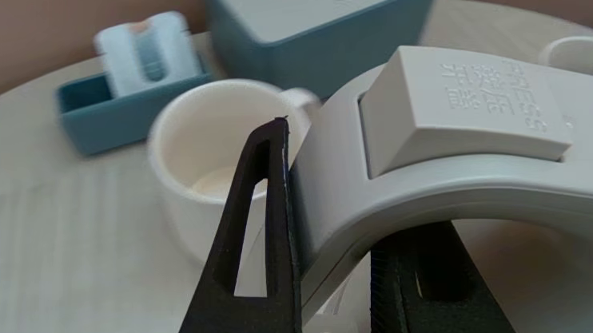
How much distance separates the camera from pixel <180, 113>?
Answer: Somewhere near 325 mm.
Say the depth of pixel <535, 35>.
Answer: 545 mm or so.
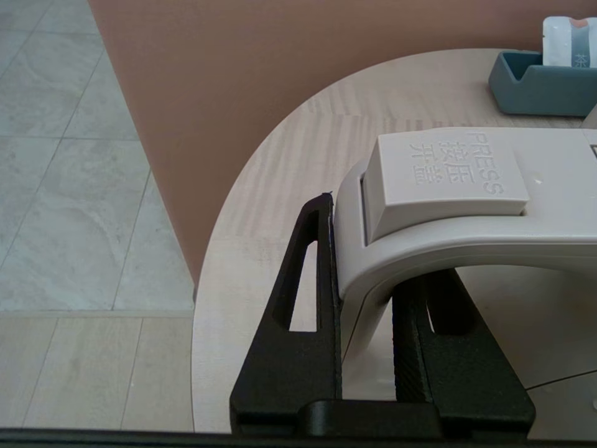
How much distance separates the camera from pixel <168, 336>?
Answer: Somewhere near 1026 mm.
Say the depth of pixel <23, 291>.
Answer: 1077 mm or so.
